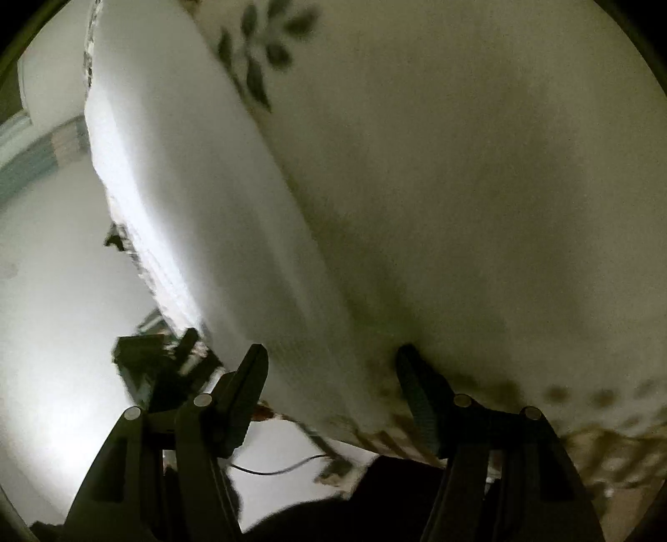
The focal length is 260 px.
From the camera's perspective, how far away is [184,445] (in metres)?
0.053

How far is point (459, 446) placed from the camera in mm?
56
